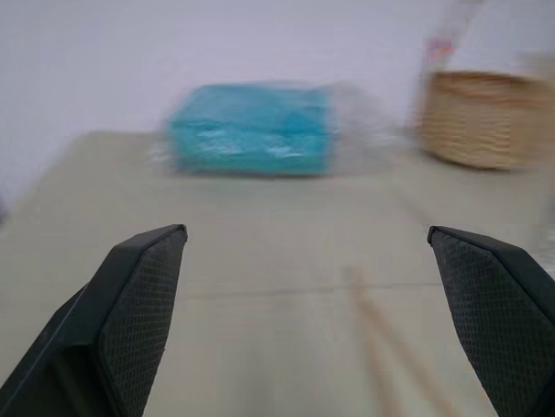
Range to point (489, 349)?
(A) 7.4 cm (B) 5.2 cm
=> (A)
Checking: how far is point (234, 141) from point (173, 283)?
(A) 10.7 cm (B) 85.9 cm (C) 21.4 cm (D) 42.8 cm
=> (D)
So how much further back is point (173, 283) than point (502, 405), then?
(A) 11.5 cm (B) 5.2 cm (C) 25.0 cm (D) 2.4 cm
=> (D)
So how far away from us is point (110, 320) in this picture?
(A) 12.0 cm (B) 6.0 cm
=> (B)
